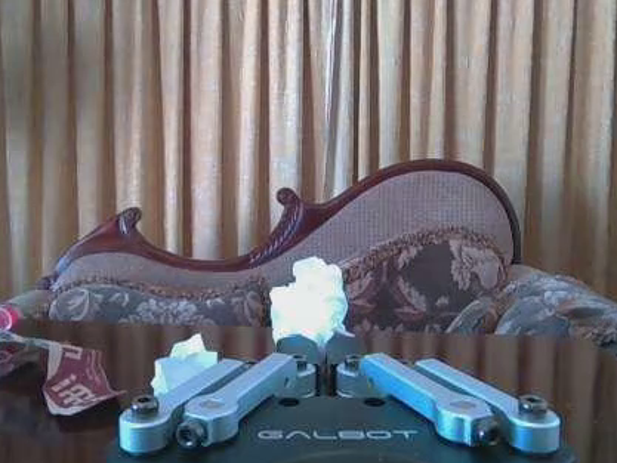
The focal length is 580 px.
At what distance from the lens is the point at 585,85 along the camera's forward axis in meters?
2.551

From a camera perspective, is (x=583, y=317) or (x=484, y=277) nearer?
(x=583, y=317)

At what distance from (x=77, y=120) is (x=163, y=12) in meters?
0.625

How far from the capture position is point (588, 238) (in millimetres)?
2585

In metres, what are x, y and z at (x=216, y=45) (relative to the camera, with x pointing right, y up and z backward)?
(-0.405, 0.825, -2.520)

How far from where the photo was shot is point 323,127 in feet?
8.363

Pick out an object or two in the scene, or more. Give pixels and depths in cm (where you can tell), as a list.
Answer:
- wrapper [79,376]: 62.6 cm
- paper [309,296]

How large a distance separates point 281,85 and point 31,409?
2.119 metres

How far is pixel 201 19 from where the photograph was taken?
2514 mm

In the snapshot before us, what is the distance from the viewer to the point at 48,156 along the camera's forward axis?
8.578 ft

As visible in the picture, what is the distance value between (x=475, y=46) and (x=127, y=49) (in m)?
1.543

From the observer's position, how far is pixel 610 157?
254.7 cm

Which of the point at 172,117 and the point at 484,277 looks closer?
the point at 484,277

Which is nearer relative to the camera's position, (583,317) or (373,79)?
(583,317)

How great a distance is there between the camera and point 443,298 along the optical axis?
5.762 feet

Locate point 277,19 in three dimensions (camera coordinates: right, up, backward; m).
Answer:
(-0.136, 0.930, -2.507)

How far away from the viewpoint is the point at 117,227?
2.082 meters

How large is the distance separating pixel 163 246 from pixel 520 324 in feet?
5.767
